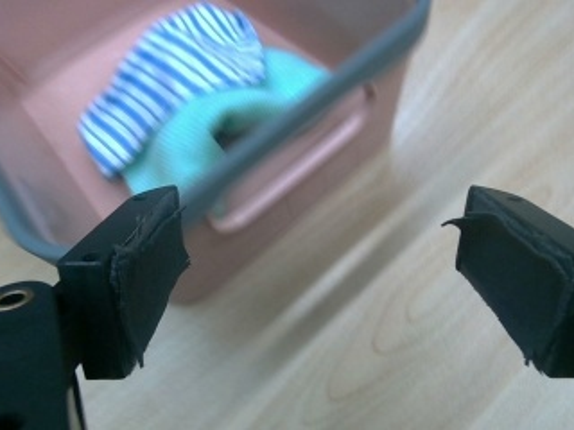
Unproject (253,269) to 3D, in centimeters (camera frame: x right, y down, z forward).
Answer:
(-1.7, 2.9, 20.8)

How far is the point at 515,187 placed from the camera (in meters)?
0.205

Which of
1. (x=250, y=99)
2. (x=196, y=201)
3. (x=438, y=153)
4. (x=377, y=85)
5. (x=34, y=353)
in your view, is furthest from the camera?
(x=438, y=153)

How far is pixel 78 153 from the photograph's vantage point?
0.263 metres

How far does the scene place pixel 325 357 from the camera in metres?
0.182

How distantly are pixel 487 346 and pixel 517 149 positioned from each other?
0.367ft

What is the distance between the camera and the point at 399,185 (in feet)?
0.708

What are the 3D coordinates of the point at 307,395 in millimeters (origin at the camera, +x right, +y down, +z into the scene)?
(9, 82, 176)

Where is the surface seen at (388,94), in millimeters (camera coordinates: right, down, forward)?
(49, -58, 185)

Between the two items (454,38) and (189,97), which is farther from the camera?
(454,38)

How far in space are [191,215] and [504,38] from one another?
0.242m

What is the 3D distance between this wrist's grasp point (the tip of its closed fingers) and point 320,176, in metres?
0.084

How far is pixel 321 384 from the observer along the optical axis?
17.7cm

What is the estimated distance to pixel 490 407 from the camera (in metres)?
0.162

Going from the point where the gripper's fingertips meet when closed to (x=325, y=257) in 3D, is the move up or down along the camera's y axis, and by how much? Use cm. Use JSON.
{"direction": "down", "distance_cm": 2.0}

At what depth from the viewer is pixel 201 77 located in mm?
203

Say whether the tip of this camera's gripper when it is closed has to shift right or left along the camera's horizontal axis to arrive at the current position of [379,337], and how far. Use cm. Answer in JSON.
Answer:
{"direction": "right", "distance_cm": 3.1}

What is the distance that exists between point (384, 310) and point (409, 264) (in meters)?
0.027

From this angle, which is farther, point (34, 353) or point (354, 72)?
point (354, 72)

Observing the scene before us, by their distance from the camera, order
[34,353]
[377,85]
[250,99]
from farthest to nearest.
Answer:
1. [250,99]
2. [377,85]
3. [34,353]

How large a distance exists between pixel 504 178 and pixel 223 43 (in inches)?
6.85

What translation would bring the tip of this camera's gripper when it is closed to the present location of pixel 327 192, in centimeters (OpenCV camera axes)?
(1.0, -1.4, 10.4)

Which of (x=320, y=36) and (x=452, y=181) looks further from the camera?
(x=320, y=36)

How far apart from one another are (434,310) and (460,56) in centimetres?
17.0

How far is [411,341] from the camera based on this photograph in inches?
7.04

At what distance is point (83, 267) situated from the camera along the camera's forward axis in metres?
0.068

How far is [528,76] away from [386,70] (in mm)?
131
